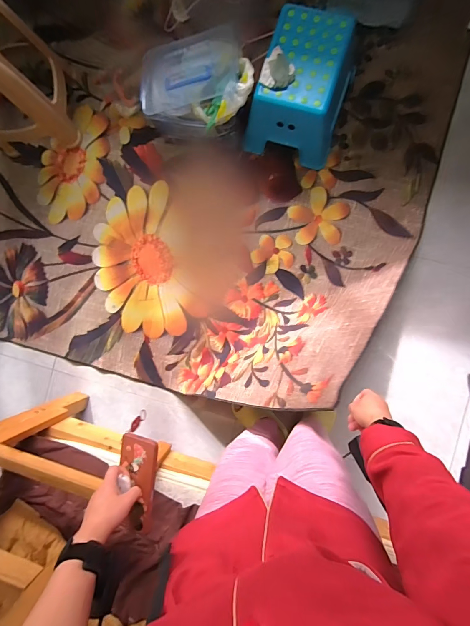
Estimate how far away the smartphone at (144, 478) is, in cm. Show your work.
Edge pixels: (142, 436), (133, 528)
Physical size across the view ≈ 16.4 cm
Size in pixels = sqrt((142 - 133)^2 + (528 - 436)^2) = 92 px
Focal length ≈ 320 px
Depth = focal length * physical size / size in pixels = 320 * 16.4 / 92 = 57.0 cm
